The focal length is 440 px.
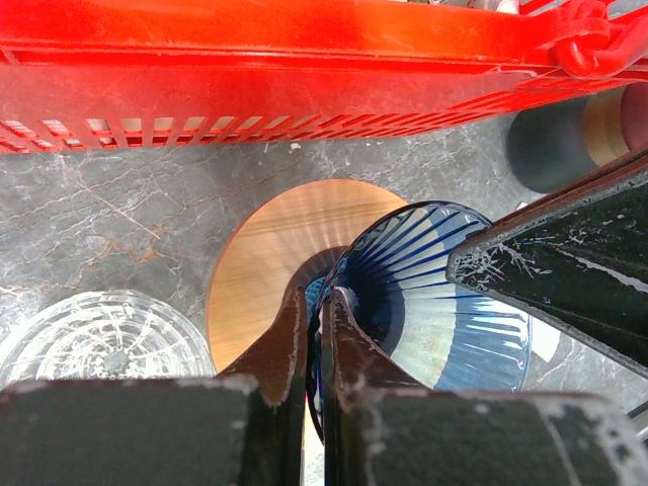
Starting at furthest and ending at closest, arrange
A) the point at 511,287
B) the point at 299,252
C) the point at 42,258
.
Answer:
the point at 42,258 → the point at 299,252 → the point at 511,287

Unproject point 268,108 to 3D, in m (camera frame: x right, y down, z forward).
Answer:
(-0.025, -0.061, 0.200)

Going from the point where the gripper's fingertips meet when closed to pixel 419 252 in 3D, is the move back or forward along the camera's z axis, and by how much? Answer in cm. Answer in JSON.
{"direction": "forward", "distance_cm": 2.5}

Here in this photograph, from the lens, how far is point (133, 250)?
294mm

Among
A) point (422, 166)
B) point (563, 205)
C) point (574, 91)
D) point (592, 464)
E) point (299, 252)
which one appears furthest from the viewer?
point (422, 166)

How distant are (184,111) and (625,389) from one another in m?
0.540

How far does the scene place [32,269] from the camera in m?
0.271

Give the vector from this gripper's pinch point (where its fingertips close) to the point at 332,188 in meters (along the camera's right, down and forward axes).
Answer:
(0.006, -0.043, 0.042)

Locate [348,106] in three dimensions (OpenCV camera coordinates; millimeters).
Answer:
(12, -67, 216)

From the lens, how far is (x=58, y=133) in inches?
8.32

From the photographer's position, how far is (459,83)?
0.184 metres

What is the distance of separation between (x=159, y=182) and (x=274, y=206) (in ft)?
0.502

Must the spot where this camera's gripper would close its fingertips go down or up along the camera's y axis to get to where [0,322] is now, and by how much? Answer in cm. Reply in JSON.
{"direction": "down", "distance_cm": 3.0}

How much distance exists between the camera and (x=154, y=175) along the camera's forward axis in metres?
0.300

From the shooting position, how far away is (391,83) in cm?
17.3

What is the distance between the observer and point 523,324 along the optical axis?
16.7 cm

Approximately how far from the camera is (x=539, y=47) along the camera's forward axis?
11.5cm

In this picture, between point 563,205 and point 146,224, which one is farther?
point 146,224

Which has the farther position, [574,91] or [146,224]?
[146,224]

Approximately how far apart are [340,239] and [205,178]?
16.0 cm

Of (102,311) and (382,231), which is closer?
(382,231)

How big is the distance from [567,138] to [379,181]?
16.3 centimetres

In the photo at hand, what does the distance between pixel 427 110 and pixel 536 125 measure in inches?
7.75

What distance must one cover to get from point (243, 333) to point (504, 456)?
0.507 feet

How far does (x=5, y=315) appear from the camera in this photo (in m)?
0.265

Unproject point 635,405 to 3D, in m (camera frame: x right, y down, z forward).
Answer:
(0.351, 0.184, 0.490)

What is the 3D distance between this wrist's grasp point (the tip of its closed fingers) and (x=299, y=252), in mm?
40
